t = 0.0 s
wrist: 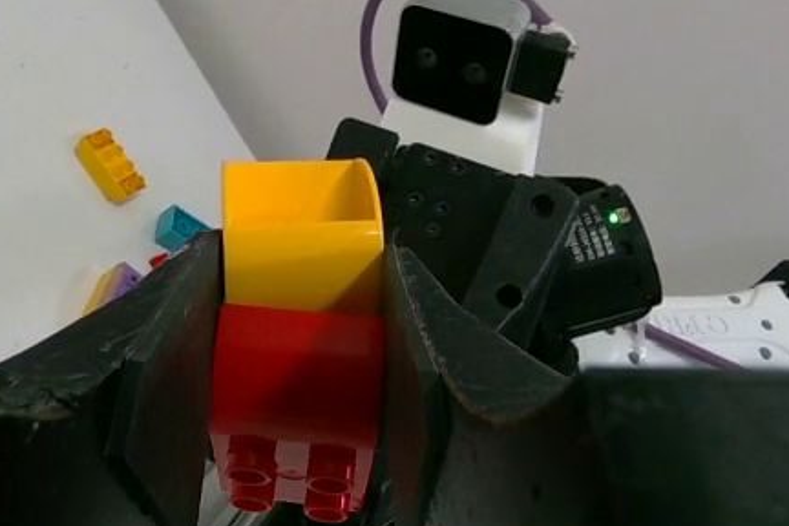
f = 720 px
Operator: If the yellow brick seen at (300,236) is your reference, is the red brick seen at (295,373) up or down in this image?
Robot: down
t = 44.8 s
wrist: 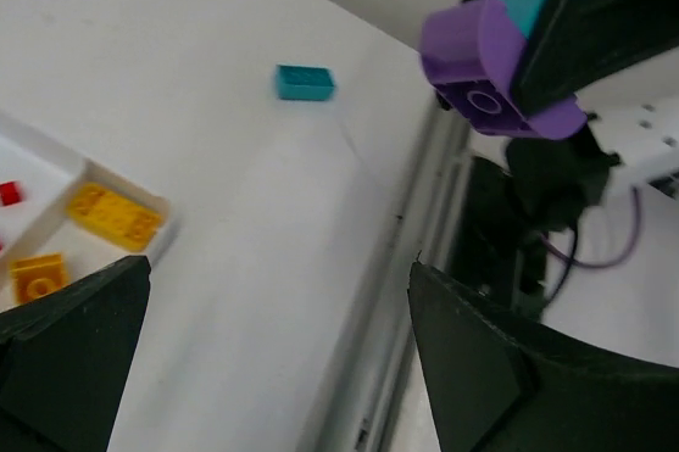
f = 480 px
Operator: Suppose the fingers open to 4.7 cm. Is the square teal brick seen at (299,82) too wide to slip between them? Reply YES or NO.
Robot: NO
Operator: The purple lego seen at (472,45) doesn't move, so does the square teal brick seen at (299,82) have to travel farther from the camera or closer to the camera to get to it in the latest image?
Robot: closer
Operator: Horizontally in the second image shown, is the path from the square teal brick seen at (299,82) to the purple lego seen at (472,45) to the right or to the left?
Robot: right
